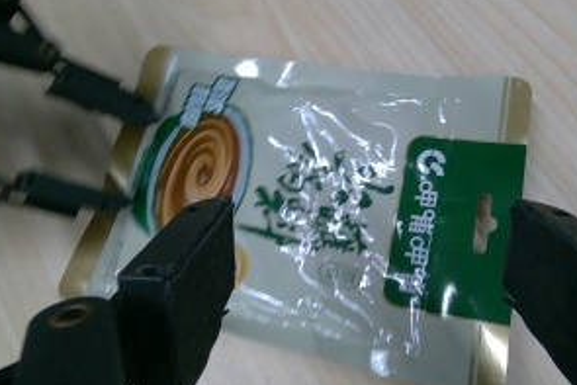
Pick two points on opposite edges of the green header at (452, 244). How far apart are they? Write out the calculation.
True size ≈ 7.3 cm
Endpoints: (446, 313), (462, 140)
Apparent size = √((462 - 446)² + (313 - 140)²) = 174 px
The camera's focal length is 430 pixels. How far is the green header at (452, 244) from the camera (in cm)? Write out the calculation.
Depth = focal length × true size / apparent size = 430 × 7.3 / 174 = 18.0 cm
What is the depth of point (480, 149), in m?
0.180
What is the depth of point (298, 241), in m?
0.178
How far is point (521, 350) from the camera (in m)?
0.166
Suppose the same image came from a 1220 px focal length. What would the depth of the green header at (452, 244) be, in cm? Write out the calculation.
Depth = focal length × true size / apparent size = 1220 × 7.3 / 174 = 51.2 cm
